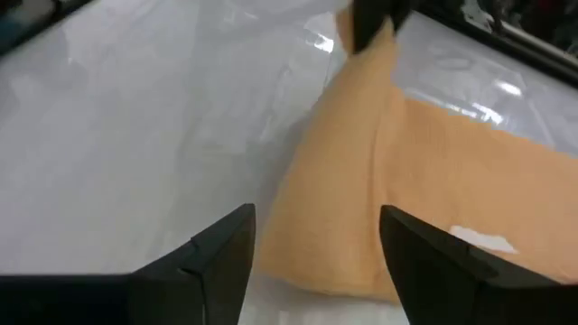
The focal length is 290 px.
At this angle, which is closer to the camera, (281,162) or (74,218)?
(74,218)

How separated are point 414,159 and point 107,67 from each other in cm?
23.8

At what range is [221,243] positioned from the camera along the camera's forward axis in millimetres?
71

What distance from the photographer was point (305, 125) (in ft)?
0.742

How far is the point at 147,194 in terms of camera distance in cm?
15.3

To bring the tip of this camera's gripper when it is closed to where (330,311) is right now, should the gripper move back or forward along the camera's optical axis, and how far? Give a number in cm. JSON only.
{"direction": "forward", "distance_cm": 4.3}

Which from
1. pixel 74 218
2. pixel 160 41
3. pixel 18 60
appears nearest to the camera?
pixel 74 218

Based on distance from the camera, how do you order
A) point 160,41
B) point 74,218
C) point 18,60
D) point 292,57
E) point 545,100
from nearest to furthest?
point 74,218
point 18,60
point 160,41
point 292,57
point 545,100

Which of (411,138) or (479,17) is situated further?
(479,17)

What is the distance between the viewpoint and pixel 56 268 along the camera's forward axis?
0.122 meters

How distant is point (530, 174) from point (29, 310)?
0.372 metres

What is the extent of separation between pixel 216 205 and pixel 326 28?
25.7 cm

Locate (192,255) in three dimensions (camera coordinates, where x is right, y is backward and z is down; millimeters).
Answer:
(-22, -65, 20)

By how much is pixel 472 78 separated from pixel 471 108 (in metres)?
0.082

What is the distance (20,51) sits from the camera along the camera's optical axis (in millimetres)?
174

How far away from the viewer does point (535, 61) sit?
0.499 metres

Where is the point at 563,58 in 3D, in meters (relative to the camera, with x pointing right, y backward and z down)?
(0.500, -0.531, -0.194)

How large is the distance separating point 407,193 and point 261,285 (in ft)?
0.424

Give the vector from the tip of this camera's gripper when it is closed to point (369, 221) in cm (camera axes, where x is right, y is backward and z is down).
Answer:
(3.9, -7.4, 1.8)

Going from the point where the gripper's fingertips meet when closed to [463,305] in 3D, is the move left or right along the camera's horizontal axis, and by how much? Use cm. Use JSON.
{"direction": "right", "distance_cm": 2.6}

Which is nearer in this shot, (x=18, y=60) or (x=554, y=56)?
(x=18, y=60)

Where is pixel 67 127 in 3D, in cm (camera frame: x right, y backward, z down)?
(-12.2, -15.8, -2.0)

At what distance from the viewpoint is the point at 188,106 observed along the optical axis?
19.6 centimetres

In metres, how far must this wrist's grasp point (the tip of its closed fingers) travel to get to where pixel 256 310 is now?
0.066

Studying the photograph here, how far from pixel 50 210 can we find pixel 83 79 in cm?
8.8

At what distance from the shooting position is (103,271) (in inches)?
5.02

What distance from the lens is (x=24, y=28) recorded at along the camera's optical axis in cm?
18.1
